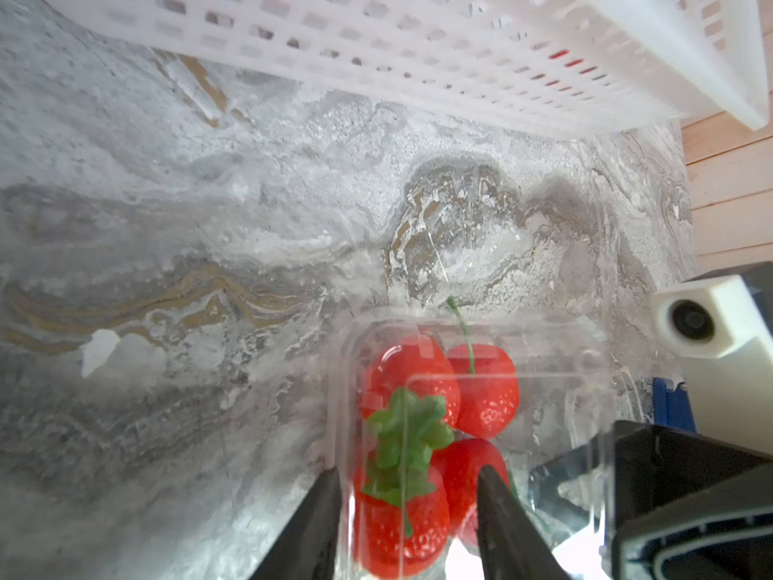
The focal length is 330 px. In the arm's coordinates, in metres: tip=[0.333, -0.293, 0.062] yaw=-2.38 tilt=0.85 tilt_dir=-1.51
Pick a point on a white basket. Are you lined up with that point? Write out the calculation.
White basket: at (563, 69)
Spot straight below the gripper: (342, 443)
Gap right in the image ≈ 0.051 m
Gap up in the image ≈ 0.131 m
Image right, in the arm's axes = (cos(yaw), sin(yaw)) = (cos(-2.38), sin(-2.38)) = (-0.724, -0.690)
Image up, in the arm's axes = (-sin(yaw), cos(yaw)) = (0.690, -0.724)
Move = gap right × image right + gap up × image up = 0.051 × (-0.724, -0.690) + 0.131 × (0.690, -0.724) = (0.053, -0.130) m
Target = tip + move = (0.333, -0.293) + (0.053, -0.130) = (0.386, -0.423) m
Length of the move = √(0.053² + (-0.130)²) = 0.140 m
Lined up (within 0.02 m)? 0.140 ≥ 0.02, so no
